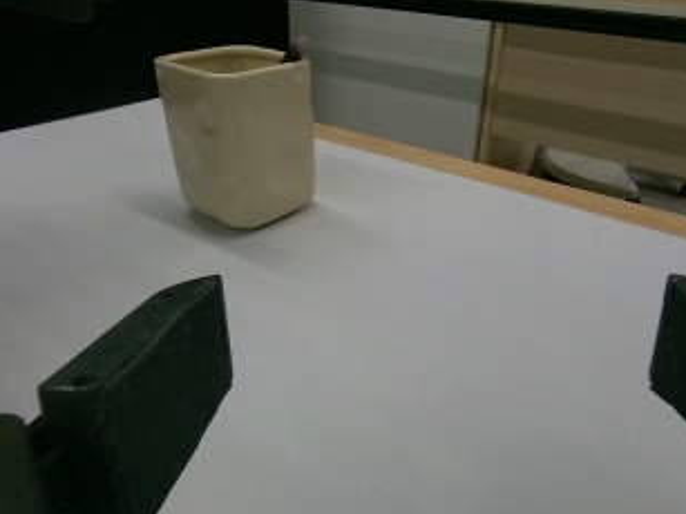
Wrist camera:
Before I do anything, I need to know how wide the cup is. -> about 95 mm
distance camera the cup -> about 288 mm
